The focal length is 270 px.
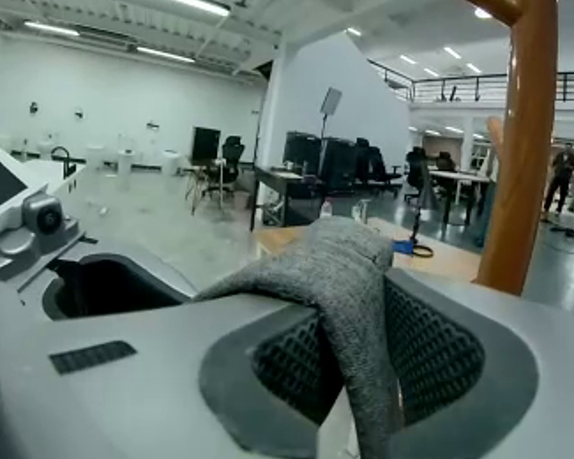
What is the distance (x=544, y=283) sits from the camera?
5.668ft

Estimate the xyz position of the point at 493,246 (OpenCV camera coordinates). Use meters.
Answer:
(0.123, 0.018, 0.136)

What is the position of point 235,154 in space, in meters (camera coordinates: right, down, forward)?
(-0.974, -1.319, 4.954)

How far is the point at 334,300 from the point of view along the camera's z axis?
96mm

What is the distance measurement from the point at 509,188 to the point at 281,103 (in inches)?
165.82

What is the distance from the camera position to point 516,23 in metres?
0.09

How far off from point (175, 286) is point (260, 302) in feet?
0.41

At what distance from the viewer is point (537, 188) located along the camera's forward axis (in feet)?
0.36

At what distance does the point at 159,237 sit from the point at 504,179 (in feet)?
11.84

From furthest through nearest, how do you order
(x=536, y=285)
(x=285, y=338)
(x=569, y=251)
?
(x=569, y=251)
(x=536, y=285)
(x=285, y=338)

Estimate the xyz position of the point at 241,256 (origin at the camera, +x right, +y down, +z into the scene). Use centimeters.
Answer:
(-48.4, 29.2, 304.7)

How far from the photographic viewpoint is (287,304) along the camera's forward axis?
0.318 ft

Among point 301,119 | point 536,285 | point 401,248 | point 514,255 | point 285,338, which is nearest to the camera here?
point 285,338

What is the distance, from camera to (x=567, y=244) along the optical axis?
2.34 metres

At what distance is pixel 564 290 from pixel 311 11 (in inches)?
161.33

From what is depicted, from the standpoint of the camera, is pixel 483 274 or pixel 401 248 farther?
pixel 401 248

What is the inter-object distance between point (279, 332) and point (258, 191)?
4.14 meters

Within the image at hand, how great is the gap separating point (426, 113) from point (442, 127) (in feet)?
1.57

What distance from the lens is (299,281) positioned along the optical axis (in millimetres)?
99

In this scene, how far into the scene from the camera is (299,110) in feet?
13.29

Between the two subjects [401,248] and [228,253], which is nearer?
[401,248]

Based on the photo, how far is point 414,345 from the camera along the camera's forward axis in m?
0.09

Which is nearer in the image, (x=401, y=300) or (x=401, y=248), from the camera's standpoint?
(x=401, y=300)
